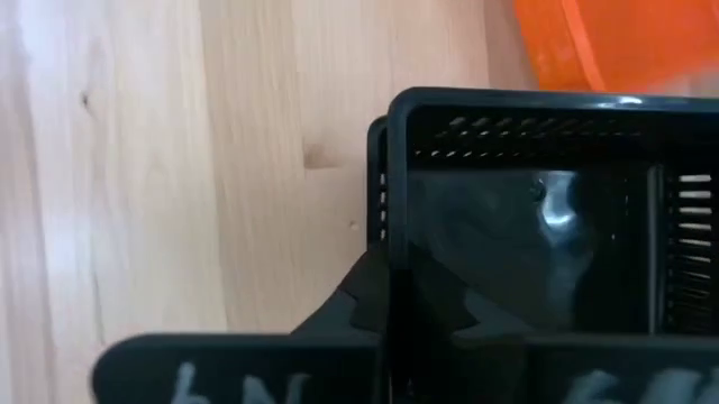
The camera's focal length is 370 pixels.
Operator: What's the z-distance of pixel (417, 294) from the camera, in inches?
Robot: About 3.1 in from the camera.
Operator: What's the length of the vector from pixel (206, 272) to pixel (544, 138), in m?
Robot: That's roughly 0.168 m.
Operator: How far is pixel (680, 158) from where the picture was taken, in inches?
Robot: Roughly 6.1 in.
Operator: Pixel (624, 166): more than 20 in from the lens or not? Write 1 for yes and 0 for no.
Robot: 0
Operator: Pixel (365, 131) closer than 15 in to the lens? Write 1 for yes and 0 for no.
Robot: 1
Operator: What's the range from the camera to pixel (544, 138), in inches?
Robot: I'd say 5.0 in.
